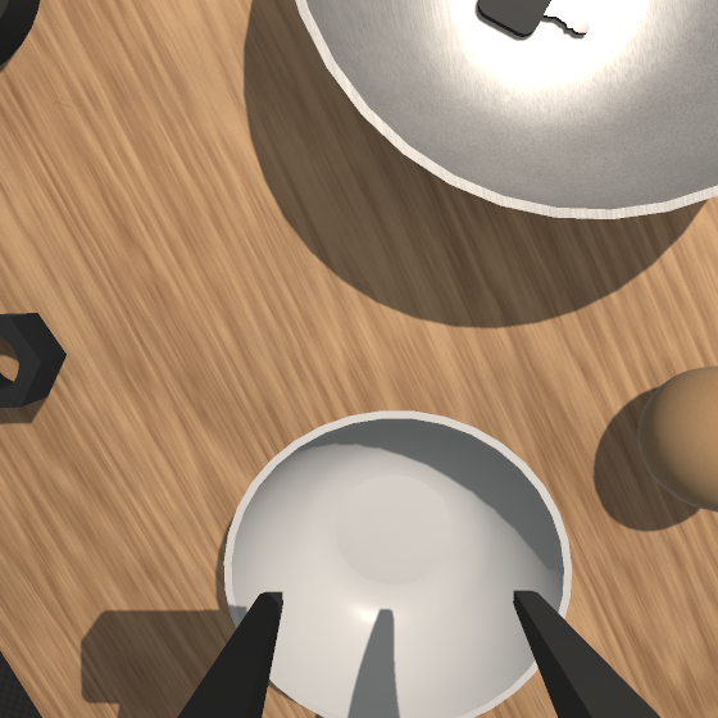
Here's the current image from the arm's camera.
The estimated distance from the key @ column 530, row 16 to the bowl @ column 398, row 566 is 23.9 cm.
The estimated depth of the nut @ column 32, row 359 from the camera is 24.1 cm.
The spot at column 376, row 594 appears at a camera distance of 26.9 cm.
